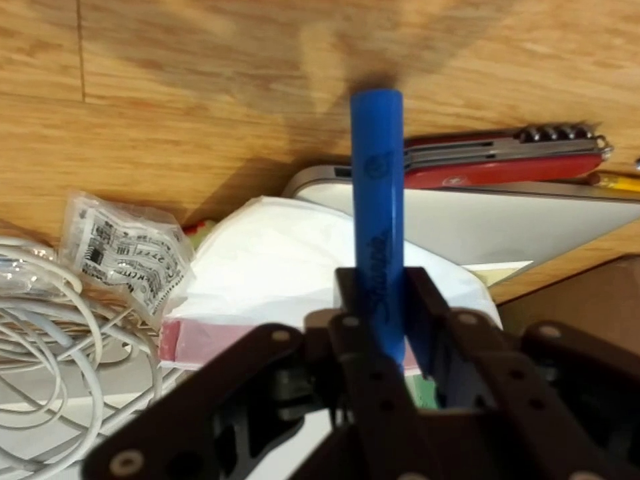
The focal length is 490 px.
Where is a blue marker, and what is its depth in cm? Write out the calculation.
Location: (377, 193)
Opposite edges: (354, 230), (403, 229)
Size in the image = sqrt((403 - 354)^2 + (230 - 229)^2) = 49 px
Physical size ≈ 1.6 cm
Distance from the camera = focal length * physical size / size in the image = 490 * 1.6 / 49 = 16.0 cm
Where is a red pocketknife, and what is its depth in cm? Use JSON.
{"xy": [506, 172], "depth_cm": 20.1}
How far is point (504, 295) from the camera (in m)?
0.478
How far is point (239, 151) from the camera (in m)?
0.191
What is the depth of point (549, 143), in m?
0.197
